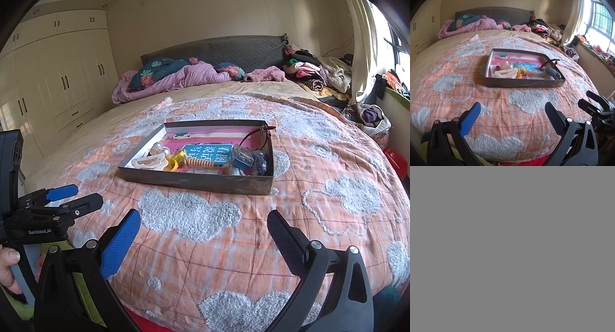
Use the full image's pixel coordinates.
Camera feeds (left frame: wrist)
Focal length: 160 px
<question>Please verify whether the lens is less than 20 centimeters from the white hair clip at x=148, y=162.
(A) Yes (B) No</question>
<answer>B</answer>
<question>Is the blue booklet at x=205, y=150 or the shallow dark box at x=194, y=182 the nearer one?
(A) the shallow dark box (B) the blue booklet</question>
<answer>A</answer>
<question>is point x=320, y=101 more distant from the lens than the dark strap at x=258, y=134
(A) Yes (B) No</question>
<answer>A</answer>
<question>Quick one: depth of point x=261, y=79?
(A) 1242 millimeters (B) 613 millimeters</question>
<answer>A</answer>
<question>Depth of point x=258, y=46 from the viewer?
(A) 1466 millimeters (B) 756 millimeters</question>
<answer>A</answer>
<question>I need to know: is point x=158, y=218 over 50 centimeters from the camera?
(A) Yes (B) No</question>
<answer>B</answer>
